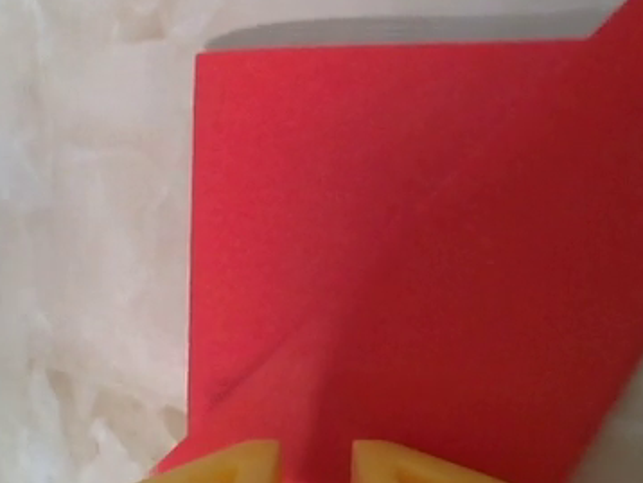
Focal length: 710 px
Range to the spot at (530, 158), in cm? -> 8.0 centimeters
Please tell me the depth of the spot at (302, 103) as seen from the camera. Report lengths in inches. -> 3.9 inches
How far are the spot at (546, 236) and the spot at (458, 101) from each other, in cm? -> 1.9 centimeters
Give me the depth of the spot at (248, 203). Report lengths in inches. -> 4.2 inches
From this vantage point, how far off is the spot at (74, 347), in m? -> 0.143 meters
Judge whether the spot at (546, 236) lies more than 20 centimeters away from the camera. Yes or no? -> no
